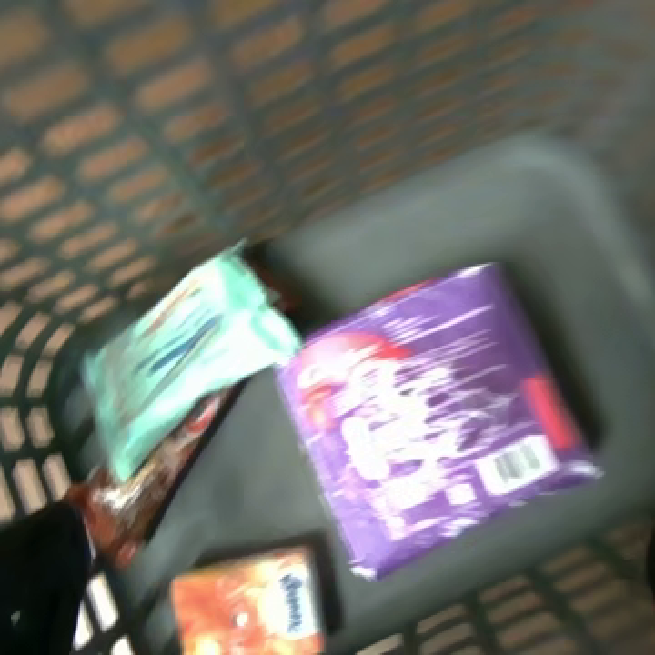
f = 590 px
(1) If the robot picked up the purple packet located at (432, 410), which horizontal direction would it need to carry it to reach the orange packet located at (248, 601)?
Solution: left
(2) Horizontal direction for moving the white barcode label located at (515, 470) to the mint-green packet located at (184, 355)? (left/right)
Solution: left
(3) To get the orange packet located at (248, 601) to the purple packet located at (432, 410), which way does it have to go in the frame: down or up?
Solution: up
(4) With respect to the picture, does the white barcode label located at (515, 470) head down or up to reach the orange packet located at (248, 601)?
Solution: down
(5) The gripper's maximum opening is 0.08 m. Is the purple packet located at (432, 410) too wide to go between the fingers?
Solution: yes
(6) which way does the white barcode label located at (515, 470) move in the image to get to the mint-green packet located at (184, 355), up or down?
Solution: up
